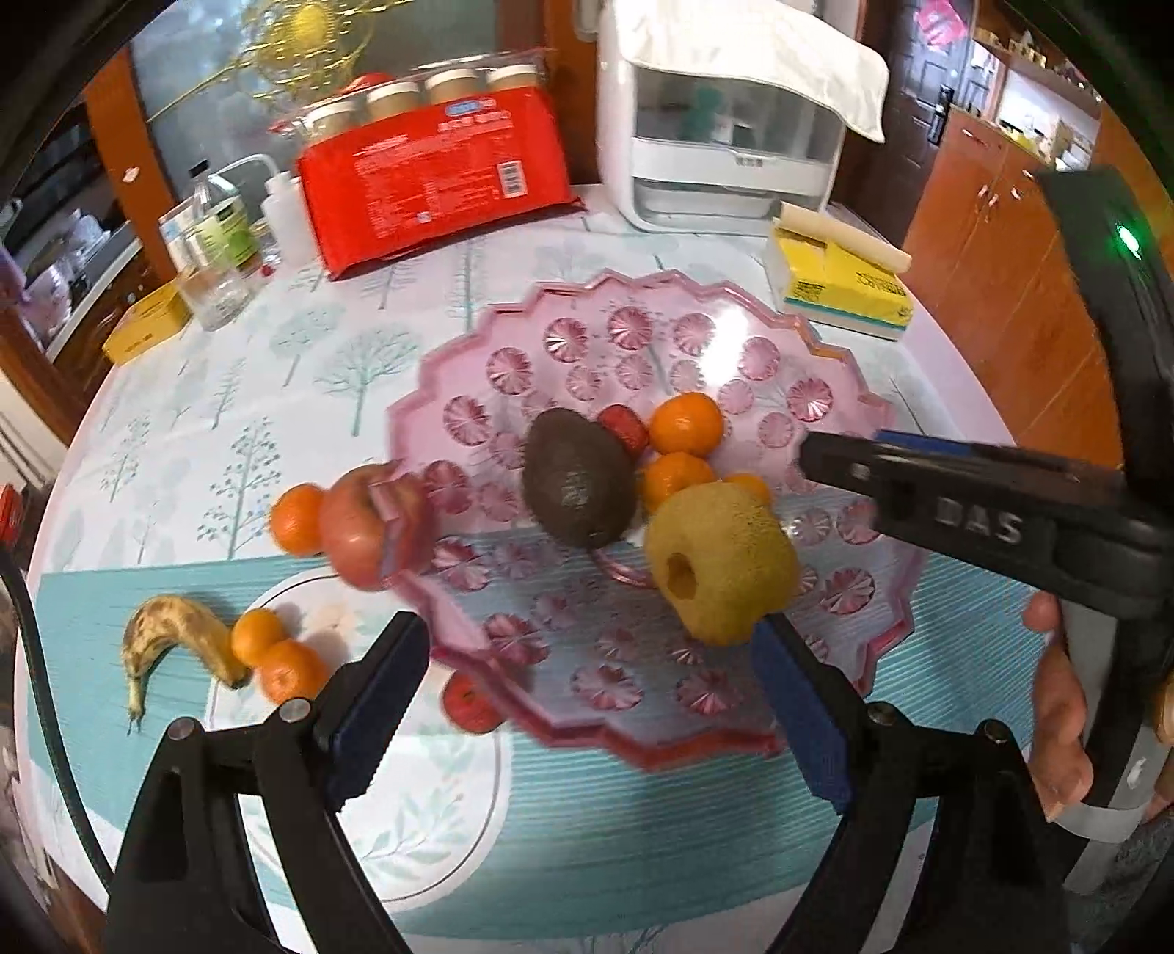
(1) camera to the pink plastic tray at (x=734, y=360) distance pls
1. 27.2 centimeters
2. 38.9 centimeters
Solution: 1
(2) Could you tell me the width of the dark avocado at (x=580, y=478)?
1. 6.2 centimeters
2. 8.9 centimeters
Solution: 1
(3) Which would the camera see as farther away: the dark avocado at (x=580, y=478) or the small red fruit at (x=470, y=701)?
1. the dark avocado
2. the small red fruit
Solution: 1
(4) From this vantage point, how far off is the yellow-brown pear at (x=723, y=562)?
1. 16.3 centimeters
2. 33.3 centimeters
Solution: 1
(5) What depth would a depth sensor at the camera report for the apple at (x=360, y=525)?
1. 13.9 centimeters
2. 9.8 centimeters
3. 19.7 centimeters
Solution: 3
